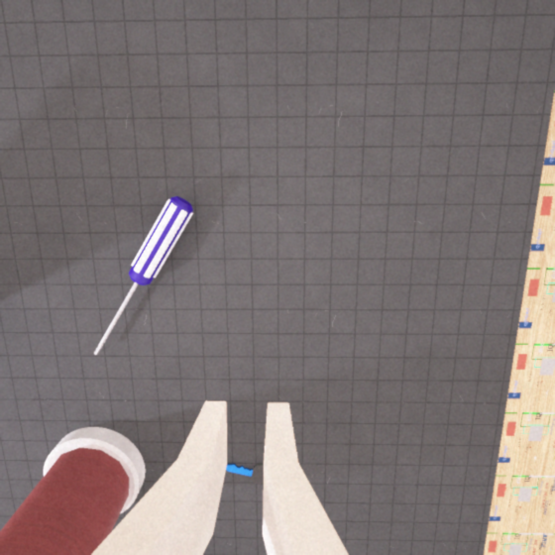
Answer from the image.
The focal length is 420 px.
Looking at this photo, what's the depth of pixel 29,208 in cm? Answer in JSON.
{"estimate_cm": 34.3}
How far does the key at 253,472 lie from the point of view of this shot in cm? Answer in JSON.
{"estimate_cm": 39.9}
i need the depth for the screwdriver at 156,250
Report lengths in cm. Answer in JSON.
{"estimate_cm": 32.9}
How far from the screwdriver at 156,250 is pixel 85,380 in cm? Answer in JSON.
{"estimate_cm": 15.1}
Depth estimate for pixel 136,201, please. Report lengths in cm. Answer in JSON.
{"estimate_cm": 33.9}
the depth at pixel 341,510 in cm? Answer in JSON.
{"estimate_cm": 41.3}
